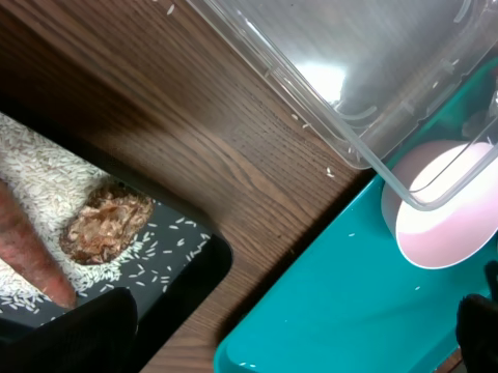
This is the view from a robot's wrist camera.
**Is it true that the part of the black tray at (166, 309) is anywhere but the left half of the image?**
no

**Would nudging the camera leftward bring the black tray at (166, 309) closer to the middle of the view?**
yes

